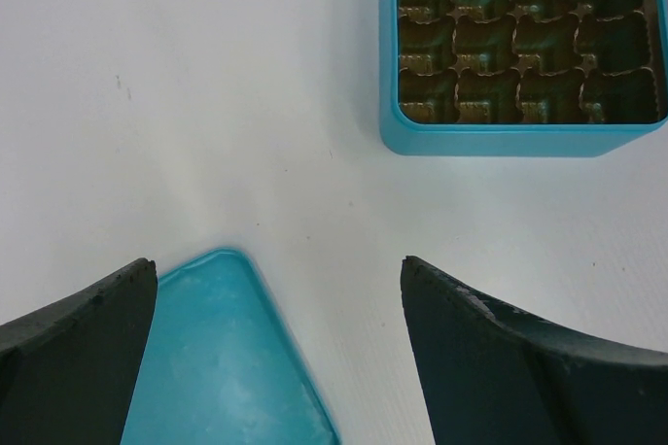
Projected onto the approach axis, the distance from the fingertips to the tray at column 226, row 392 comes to 0.7 inches.
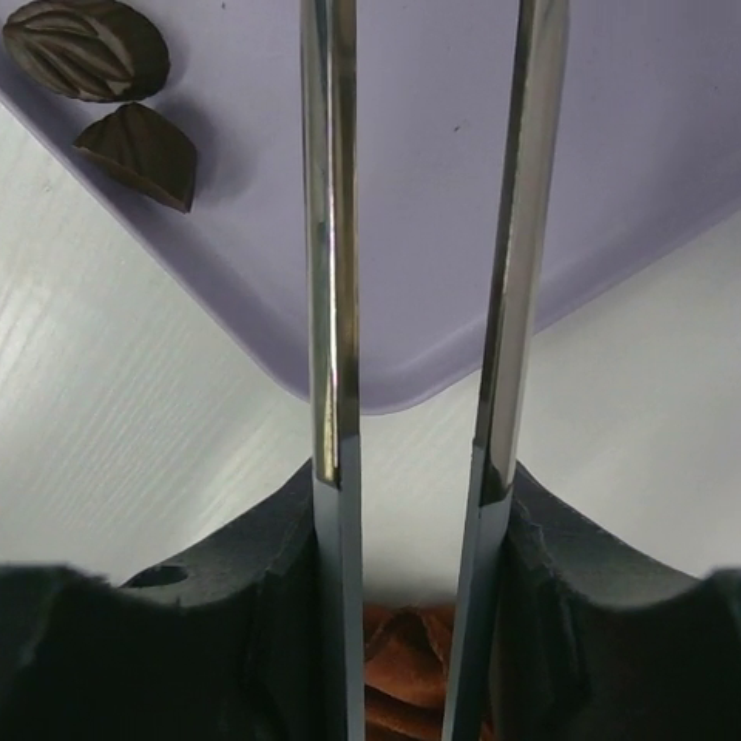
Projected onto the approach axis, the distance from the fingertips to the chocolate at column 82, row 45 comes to 3.0 inches.
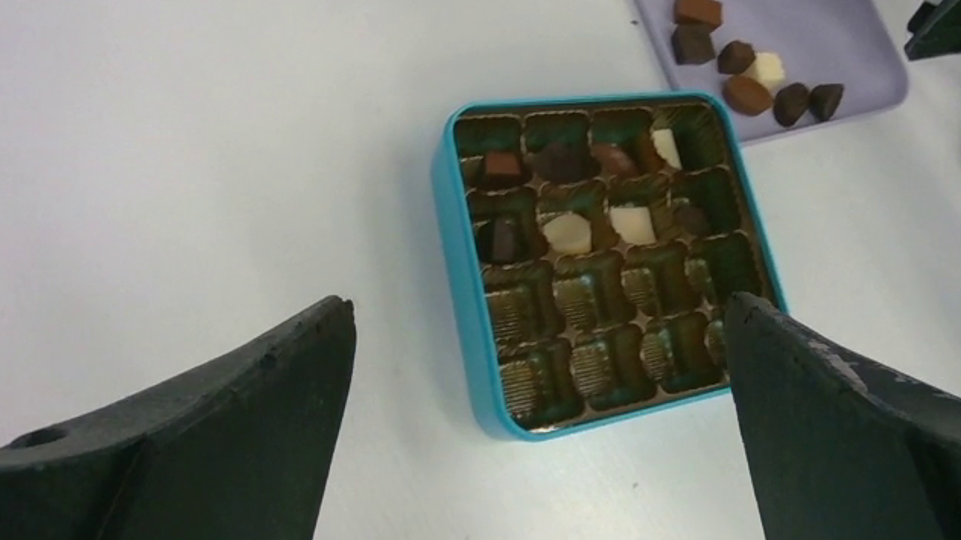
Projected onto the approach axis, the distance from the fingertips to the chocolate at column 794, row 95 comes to 12.0 inches.
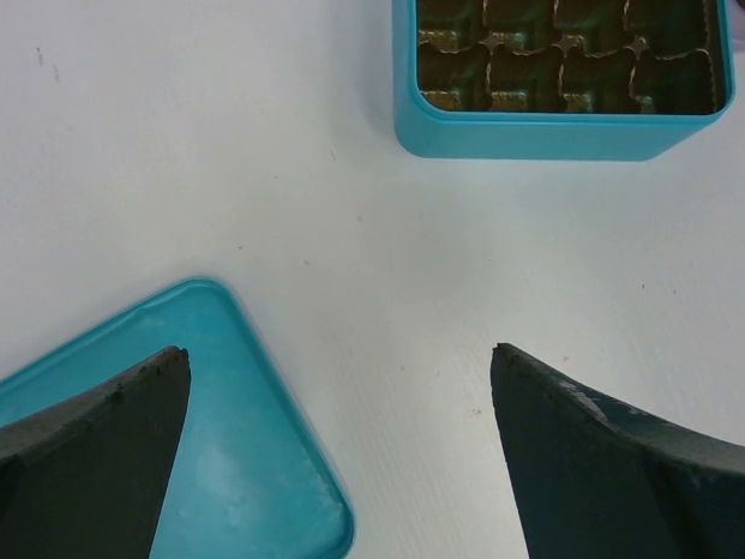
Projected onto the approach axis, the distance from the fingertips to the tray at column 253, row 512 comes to 0.4 inches.
